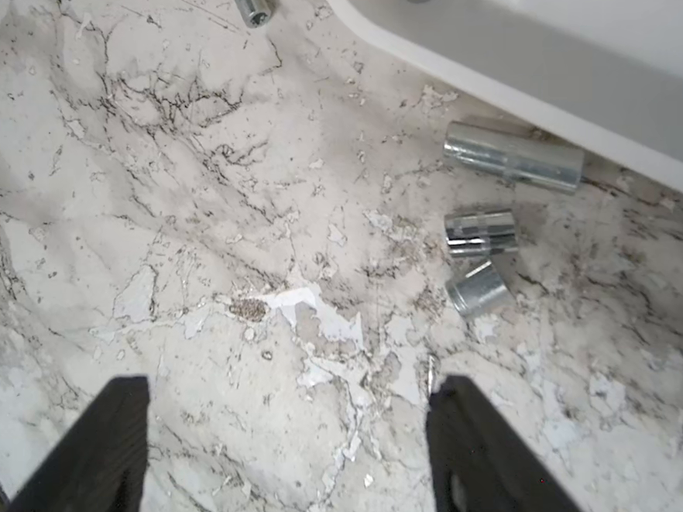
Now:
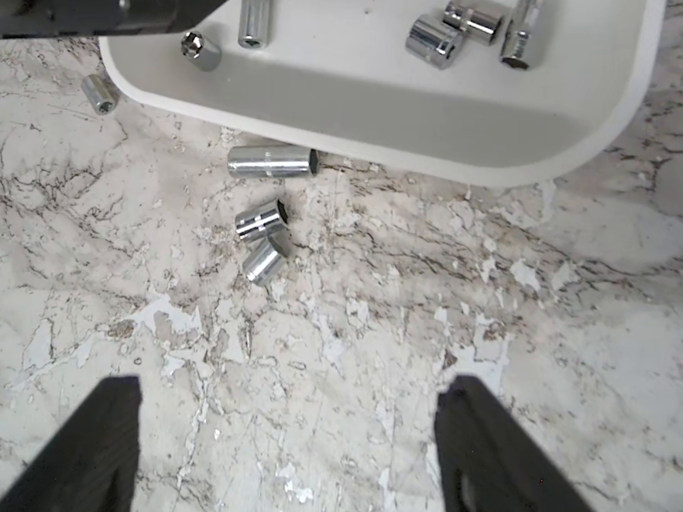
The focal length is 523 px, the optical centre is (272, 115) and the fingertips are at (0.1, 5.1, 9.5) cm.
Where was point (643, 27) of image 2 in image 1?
out of view
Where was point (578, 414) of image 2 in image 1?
out of view
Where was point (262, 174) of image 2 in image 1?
[492, 170]
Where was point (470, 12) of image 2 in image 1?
out of view
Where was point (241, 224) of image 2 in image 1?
[458, 233]
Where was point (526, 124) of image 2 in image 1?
out of view
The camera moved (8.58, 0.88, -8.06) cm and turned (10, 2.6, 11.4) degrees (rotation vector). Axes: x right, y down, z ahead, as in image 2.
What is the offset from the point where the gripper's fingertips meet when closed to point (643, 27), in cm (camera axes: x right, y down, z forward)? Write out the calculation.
Match in image 1: out of view, so can't triangulate
Estimated depth ≈ 17.4 cm
Right of the camera ≈ 12.4 cm
Down from the camera ≈ -2.7 cm
Offset = (right, down, depth) - fingertips = (12.4, -2.7, 17.4) - (0.1, 5.1, 9.5) = (12.3, -7.8, 7.9) cm
Is that point where the fingertips would close? no
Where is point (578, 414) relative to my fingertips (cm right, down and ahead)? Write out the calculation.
Match in image 1: out of view, so can't triangulate
Estimated depth ≈ 20.7 cm
Right of the camera ≈ 12.1 cm
Down from the camera ≈ 11.1 cm
Offset = (right, down, depth) - fingertips = (12.1, 11.1, 20.7) - (0.1, 5.1, 9.5) = (12.0, 6.0, 11.2) cm
Is that point where the fingertips would close? no
